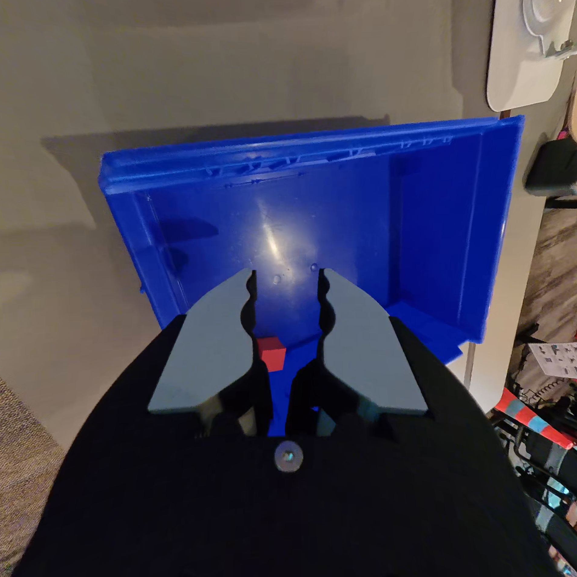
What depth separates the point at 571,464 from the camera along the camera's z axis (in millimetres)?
1851

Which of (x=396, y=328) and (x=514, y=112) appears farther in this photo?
(x=514, y=112)

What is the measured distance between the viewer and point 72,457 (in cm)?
5.3

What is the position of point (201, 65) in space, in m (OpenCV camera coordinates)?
(-0.061, -0.159, 0.174)

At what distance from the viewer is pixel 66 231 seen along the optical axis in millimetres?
168

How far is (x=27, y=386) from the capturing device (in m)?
0.18

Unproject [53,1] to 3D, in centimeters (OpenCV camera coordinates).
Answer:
(-13.2, -16.1, 13.7)

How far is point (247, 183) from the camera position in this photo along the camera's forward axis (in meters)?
0.21

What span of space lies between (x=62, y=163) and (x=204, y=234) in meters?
0.10

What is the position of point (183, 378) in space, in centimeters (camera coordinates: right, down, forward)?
(-3.0, 2.6, 7.0)

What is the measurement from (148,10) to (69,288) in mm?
191

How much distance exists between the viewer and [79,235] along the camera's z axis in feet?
0.56

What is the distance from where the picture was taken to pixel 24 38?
0.14 meters

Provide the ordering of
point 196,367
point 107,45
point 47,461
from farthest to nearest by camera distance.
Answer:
point 47,461 → point 107,45 → point 196,367

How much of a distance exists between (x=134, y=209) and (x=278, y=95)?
0.15 m

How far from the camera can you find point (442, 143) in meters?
0.21

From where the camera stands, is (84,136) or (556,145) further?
(556,145)

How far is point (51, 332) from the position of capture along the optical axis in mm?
181

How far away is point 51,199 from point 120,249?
47 mm

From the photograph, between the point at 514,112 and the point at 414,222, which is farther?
the point at 514,112

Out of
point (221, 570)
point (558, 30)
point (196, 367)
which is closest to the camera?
point (221, 570)

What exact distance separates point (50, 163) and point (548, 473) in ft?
11.18

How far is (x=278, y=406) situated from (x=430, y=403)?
0.19m
